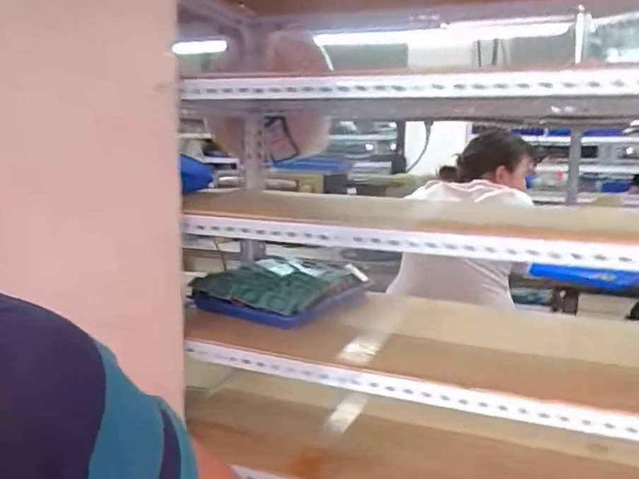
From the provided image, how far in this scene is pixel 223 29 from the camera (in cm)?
118.8

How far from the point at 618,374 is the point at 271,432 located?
56.6 cm

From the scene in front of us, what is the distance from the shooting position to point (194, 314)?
1025 millimetres

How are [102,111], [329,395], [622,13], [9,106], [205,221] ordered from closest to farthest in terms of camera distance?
[9,106]
[102,111]
[205,221]
[329,395]
[622,13]

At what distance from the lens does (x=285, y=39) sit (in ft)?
4.011

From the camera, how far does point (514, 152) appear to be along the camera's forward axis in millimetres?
1752

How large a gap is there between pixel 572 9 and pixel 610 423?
2194 millimetres

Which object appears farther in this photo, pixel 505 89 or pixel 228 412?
pixel 228 412

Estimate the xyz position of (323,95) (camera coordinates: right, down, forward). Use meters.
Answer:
(0.005, -0.200, 0.783)

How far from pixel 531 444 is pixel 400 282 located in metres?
0.779

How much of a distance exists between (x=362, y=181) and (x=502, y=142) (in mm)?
854

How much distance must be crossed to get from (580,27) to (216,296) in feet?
7.557

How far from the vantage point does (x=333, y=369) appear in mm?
829

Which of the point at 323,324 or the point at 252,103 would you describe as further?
the point at 252,103

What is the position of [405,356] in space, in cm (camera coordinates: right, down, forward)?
(13.3, 18.1, 87.8)

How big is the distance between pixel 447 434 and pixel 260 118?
771 millimetres

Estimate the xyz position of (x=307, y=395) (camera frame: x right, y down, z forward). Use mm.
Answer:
(-24, 318, 1155)

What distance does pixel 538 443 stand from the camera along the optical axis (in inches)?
39.35

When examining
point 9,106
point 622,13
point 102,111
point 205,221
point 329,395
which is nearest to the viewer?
point 9,106

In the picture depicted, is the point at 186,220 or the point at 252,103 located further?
the point at 252,103

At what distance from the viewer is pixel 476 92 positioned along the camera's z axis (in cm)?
70.0

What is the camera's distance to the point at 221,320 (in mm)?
1021

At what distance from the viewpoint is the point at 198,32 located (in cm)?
123.8
